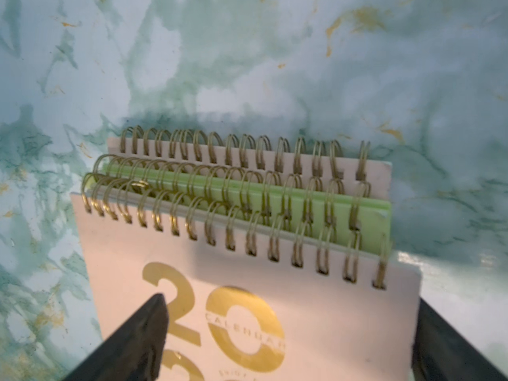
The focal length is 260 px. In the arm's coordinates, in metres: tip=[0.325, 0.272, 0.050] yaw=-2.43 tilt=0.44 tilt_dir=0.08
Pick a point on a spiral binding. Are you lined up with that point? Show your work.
Spiral binding: at (100, 200)
Going straight down, the gripper lands at: (278, 308)
Offset right in the image ≈ -0.084 m
Offset up in the image ≈ 0.026 m
Image right, in the arm's axes = (cos(yaw), sin(yaw)) = (cos(-2.43), sin(-2.43)) = (-0.757, -0.653)
Image up, in the arm's axes = (-sin(yaw), cos(yaw)) = (0.653, -0.757)
Move = offset right × image right + offset up × image up = -0.084 × (-0.757, -0.653) + 0.026 × (0.653, -0.757) = (0.081, 0.035) m
Target = tip + move = (0.325, 0.272) + (0.081, 0.035) = (0.406, 0.307) m
Length of the move = √(0.081² + 0.035²) = 0.088 m
Lined up (within 0.02 m)? 0.088 ≥ 0.02, so no
